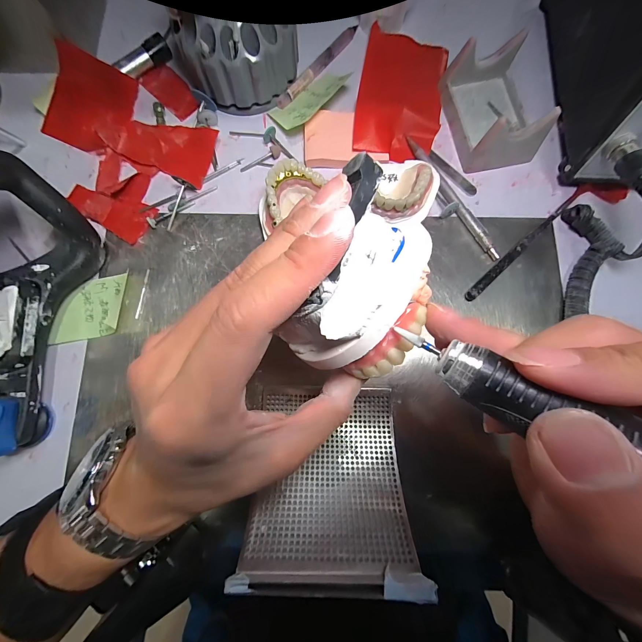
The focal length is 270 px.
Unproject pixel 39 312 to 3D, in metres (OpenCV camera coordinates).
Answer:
(-0.213, -0.006, 0.206)

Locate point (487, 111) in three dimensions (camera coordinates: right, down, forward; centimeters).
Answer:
(15.8, -19.9, 25.8)

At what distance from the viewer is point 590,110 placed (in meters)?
0.223

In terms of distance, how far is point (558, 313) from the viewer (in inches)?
9.03

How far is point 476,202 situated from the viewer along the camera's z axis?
24.8cm

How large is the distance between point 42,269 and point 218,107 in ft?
0.678

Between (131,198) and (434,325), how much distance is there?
0.281m

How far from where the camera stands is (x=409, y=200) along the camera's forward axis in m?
0.206

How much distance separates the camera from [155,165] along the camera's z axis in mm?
250

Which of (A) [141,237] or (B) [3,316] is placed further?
(A) [141,237]

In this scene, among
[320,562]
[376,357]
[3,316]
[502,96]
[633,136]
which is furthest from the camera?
[502,96]

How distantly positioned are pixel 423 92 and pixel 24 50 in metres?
0.424

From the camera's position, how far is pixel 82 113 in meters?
0.253

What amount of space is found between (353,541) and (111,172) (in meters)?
0.353

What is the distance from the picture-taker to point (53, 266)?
0.213m

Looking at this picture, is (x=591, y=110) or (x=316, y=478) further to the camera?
(x=591, y=110)

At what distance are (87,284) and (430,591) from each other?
316 millimetres

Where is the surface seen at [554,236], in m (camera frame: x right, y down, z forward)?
(0.209, -0.075, 0.243)

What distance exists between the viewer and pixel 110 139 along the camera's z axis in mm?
251

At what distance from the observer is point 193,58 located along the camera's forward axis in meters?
0.225

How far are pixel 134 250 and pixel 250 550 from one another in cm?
24.3

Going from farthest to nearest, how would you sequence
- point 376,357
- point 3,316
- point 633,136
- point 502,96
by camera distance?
point 502,96
point 633,136
point 3,316
point 376,357
